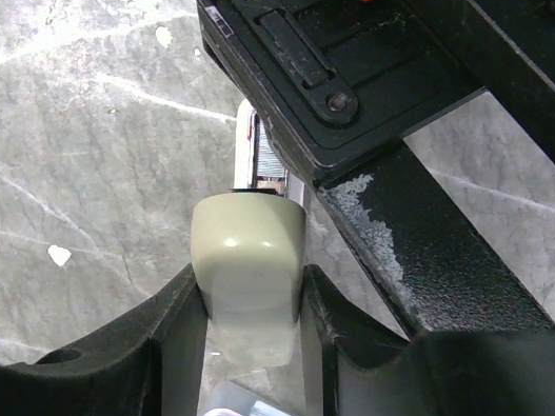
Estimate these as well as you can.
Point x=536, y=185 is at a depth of 21.0 cm.
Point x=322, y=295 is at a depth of 11.0 cm.
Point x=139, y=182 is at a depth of 20.2 cm.
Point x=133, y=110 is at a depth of 19.7 cm.
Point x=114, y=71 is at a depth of 19.4 cm.
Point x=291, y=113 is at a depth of 8.6 cm.
